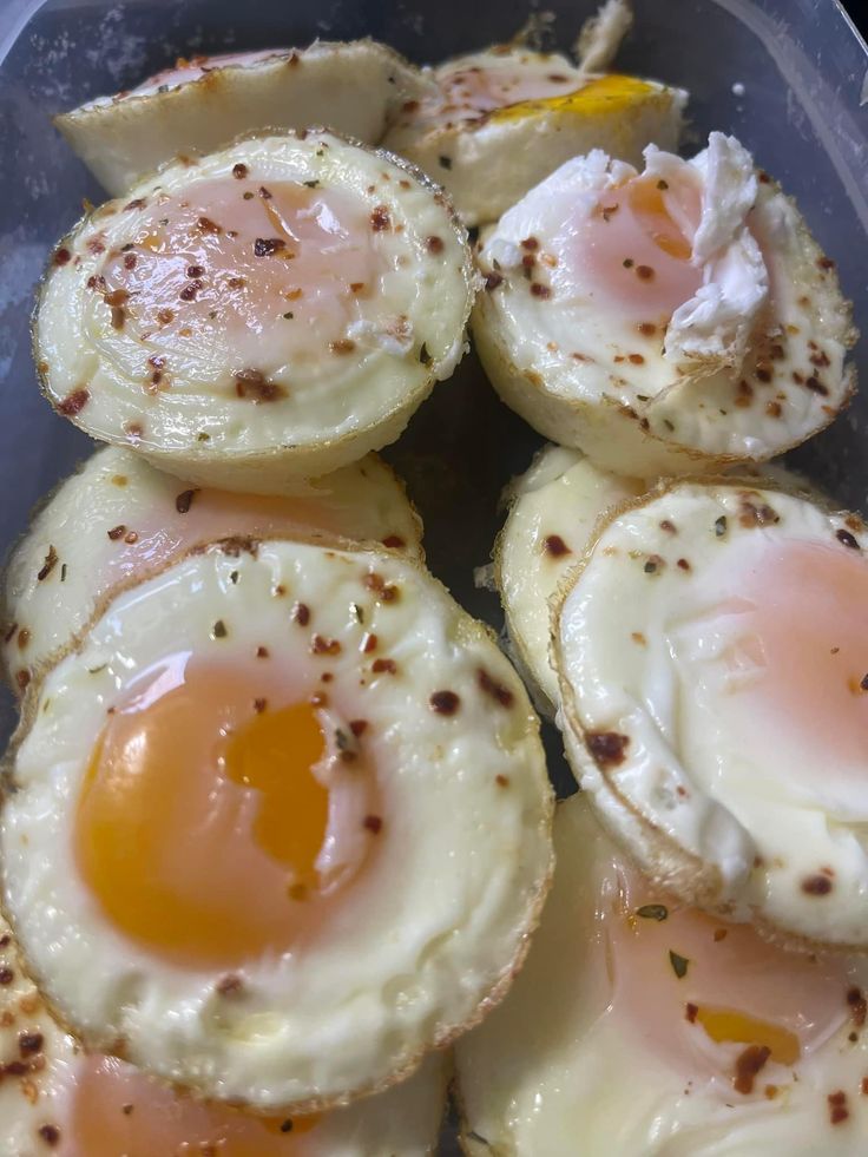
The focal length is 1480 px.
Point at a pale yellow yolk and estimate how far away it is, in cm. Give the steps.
Position in the image: (209, 817)
Opposite edges: (206, 666), (209, 966)
Apparent size = √((209 − 206)² + (966 − 666)²) = 300 px
Physical size ≈ 3.6 cm
Depth = focal length × physical size ÷ apparent size = 1480 × 3.6 ÷ 300 = 17.8 cm
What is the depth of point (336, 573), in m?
0.190
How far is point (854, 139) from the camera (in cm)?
26.1
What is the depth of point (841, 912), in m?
0.181
